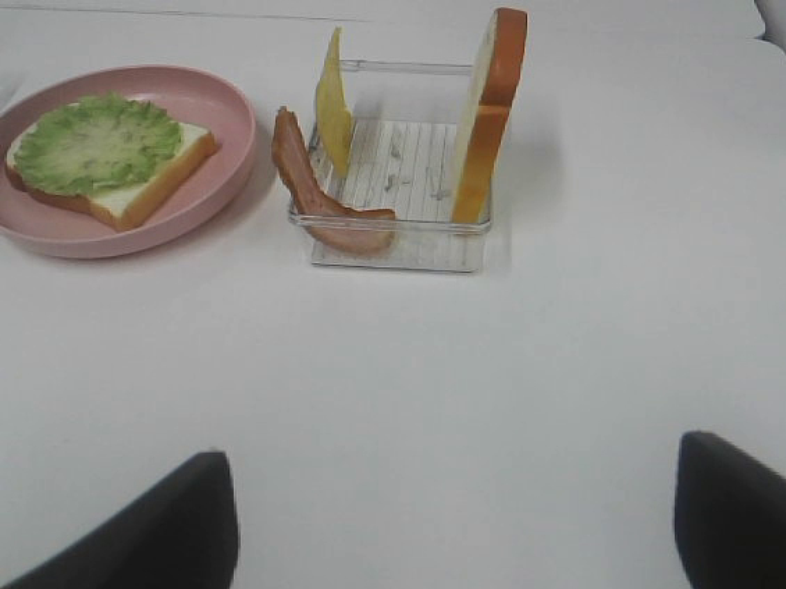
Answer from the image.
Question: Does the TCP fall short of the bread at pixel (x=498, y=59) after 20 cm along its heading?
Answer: Yes.

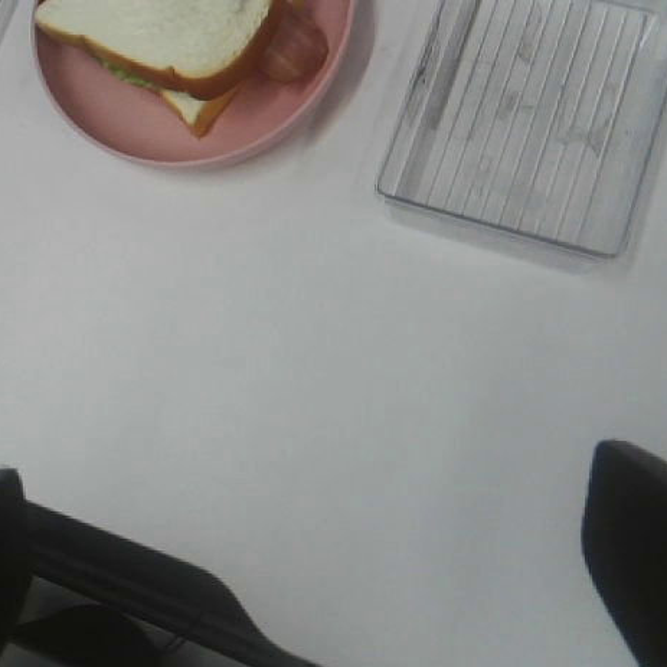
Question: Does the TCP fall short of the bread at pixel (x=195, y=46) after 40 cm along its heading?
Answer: No.

